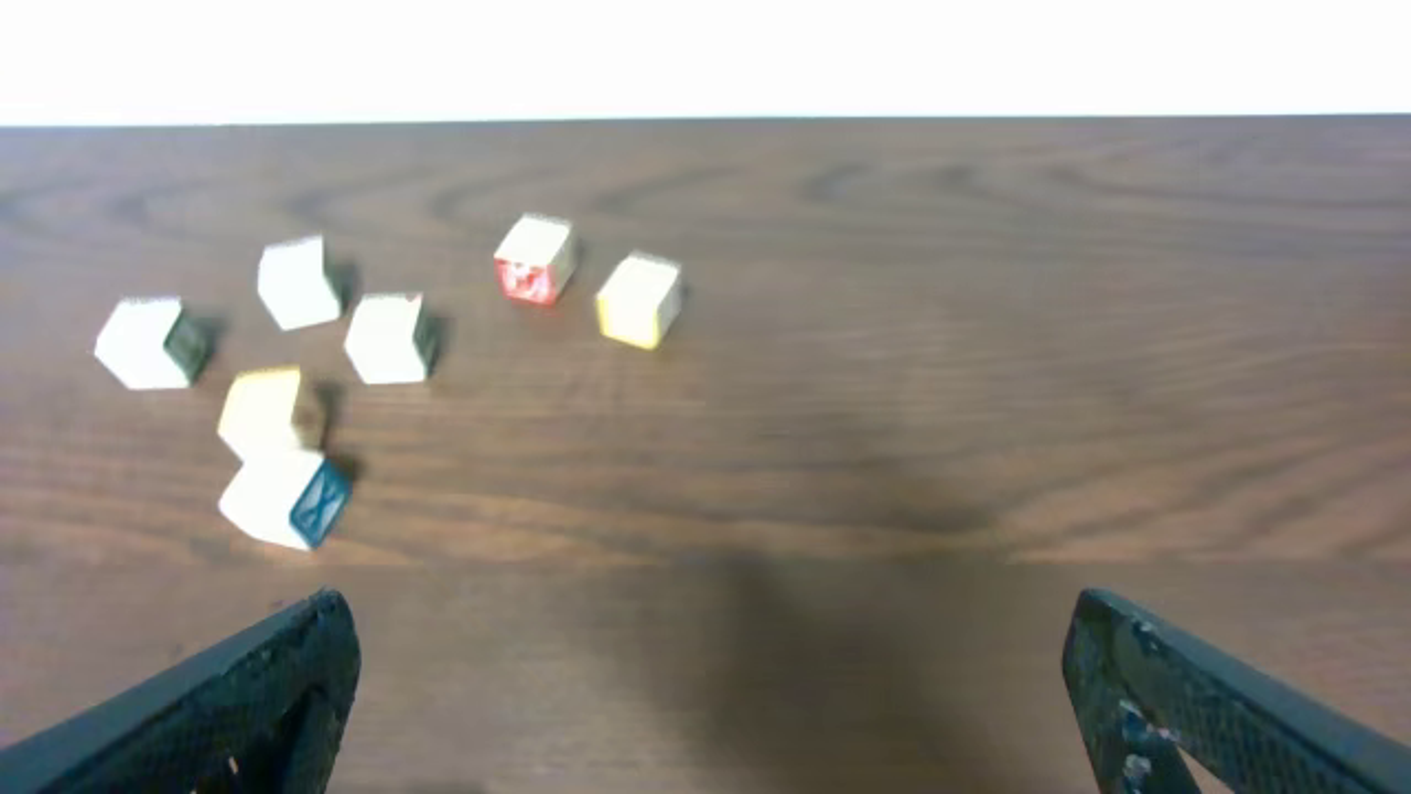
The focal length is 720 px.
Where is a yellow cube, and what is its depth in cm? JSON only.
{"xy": [640, 296], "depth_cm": 35.4}
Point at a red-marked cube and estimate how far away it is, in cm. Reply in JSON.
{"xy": [536, 261], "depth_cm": 37.1}
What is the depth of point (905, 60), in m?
0.480
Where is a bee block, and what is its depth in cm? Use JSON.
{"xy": [155, 345], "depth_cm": 33.7}
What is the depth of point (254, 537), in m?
0.308
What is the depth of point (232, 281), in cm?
40.8
